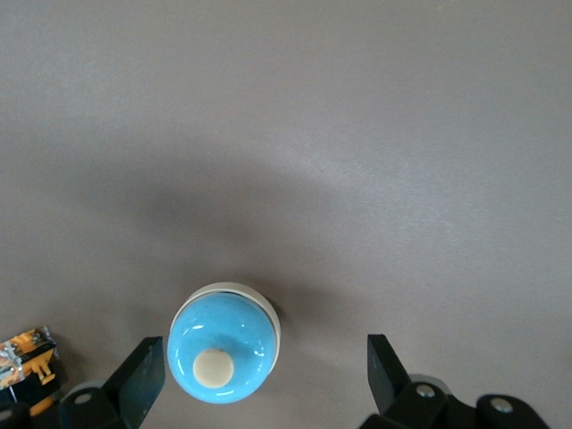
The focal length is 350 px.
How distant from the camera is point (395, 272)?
202mm

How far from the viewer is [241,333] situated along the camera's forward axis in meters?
0.174

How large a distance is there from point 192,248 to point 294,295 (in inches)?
2.63

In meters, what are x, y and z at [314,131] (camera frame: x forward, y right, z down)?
(0.198, 0.015, -0.048)

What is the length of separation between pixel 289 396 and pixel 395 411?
0.437 feet

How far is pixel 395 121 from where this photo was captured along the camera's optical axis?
0.196m

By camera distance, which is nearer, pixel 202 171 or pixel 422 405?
pixel 422 405

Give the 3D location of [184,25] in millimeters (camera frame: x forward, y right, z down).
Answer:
(197, -59, -109)

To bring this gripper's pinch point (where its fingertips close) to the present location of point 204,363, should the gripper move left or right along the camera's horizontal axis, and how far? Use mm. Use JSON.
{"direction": "left", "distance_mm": 30}

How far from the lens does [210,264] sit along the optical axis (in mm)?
206

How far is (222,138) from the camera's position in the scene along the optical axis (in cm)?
20.0

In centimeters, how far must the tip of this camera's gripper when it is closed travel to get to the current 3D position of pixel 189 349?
4.1

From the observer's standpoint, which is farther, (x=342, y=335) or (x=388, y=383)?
(x=342, y=335)

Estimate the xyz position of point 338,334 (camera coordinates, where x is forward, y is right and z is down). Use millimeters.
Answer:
(207, 30, 71)

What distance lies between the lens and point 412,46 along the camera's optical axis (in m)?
0.193

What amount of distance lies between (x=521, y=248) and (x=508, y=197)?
3.0 cm

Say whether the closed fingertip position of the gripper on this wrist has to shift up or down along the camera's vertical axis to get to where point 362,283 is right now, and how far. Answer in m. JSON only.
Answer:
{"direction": "up", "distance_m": 0.020}

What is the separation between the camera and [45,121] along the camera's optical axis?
0.203 metres

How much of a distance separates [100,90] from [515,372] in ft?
0.974

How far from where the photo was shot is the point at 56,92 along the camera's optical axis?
20.2 cm

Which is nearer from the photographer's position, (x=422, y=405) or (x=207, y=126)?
(x=422, y=405)

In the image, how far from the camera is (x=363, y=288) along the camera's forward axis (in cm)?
20.4

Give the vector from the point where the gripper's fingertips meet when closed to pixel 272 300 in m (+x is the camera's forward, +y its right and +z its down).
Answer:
(0.043, 0.001, -0.009)

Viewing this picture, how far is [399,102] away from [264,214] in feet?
0.328
